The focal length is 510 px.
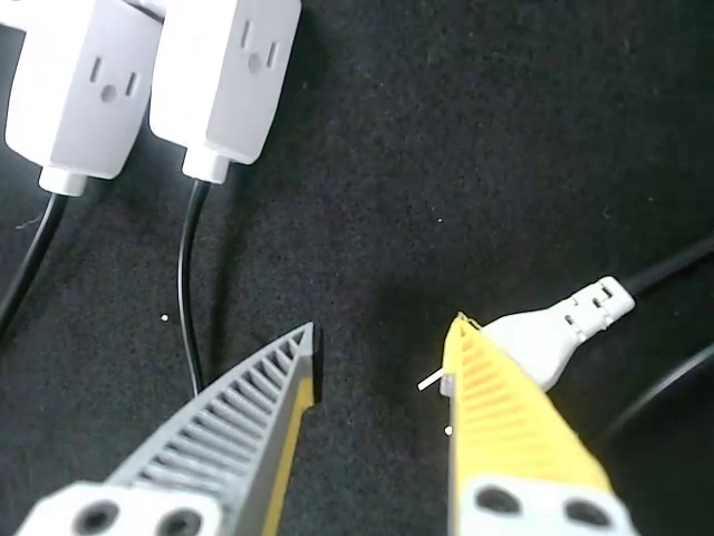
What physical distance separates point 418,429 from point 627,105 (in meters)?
0.10

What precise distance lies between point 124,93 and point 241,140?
42mm

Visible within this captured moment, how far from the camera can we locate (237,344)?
15.1 cm

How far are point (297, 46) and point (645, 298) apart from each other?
11.4 centimetres

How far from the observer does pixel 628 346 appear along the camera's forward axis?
0.409 feet

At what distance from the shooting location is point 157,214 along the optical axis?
15.8 centimetres

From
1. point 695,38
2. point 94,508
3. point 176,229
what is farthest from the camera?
point 176,229

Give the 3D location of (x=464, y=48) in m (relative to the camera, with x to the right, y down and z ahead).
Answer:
(0.032, -0.056, 0.134)

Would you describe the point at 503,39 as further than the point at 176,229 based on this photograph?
No

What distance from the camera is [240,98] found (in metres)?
0.13

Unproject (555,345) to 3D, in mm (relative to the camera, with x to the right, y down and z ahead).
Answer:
(46, 18, 111)

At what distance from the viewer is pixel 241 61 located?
0.417 ft

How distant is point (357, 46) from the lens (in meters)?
0.14

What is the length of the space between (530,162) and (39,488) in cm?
18.5

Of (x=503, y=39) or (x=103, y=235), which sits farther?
(x=103, y=235)

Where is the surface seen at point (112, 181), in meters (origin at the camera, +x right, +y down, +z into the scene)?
(-0.074, -0.025, 0.162)

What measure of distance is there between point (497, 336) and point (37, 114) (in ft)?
0.43

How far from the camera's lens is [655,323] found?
12.3 cm

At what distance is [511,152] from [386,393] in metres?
0.07

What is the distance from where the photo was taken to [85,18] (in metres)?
0.13

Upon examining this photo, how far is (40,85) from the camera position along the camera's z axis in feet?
0.44

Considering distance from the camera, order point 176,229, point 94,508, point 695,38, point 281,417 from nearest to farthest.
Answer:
point 94,508 → point 281,417 → point 695,38 → point 176,229
